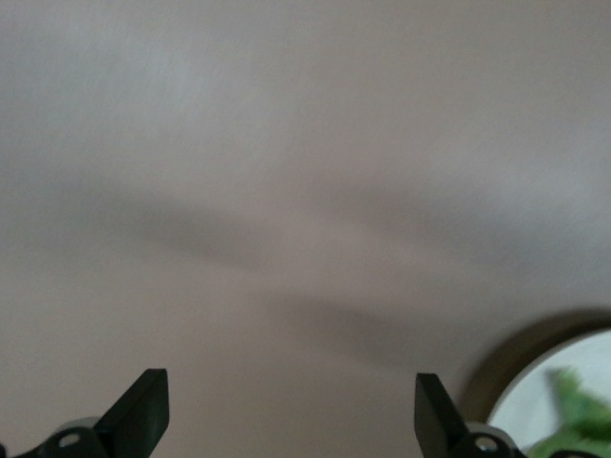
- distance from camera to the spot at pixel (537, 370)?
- The depth is 282 mm.
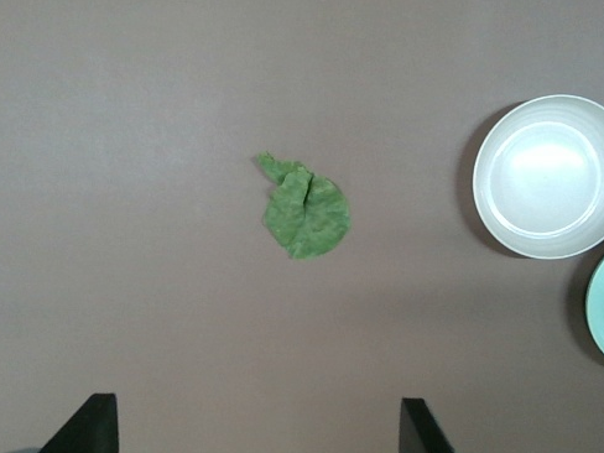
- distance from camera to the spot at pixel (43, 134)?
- The depth is 593 mm.
